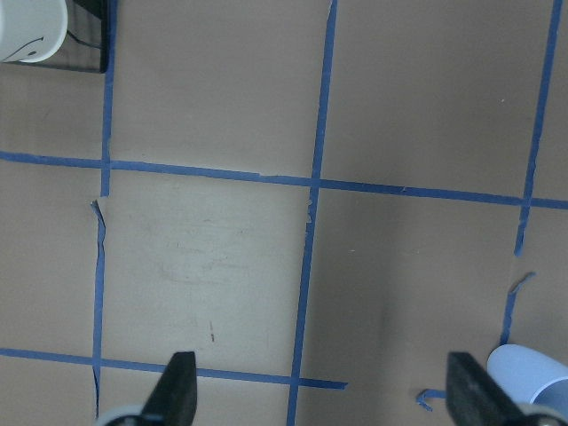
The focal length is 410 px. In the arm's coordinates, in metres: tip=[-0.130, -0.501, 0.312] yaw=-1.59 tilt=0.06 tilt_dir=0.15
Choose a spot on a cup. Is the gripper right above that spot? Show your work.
Cup: at (529, 376)
Spot straight below the gripper: (302, 248)
Offset right in the image ≈ 0.221 m
Offset up in the image ≈ -0.122 m
Image right, in the arm's axes = (cos(yaw), sin(yaw)) = (cos(-1.59), sin(-1.59)) = (-0.019, -1.000)
Image up, in the arm's axes = (-sin(yaw), cos(yaw)) = (1.000, -0.019)
Move = offset right · image right + offset up · image up = 0.221 · (-0.019, -1.000) + (-0.122) · (1.000, -0.019) = (-0.126, -0.219) m
Target = tip + move = (-0.130, -0.501) + (-0.126, -0.219) = (-0.256, -0.720) m
Distance to move = √((-0.126)² + (-0.219)²) = 0.253 m
Lined up (within 0.02 m)? 0.253 ≥ 0.02, so no
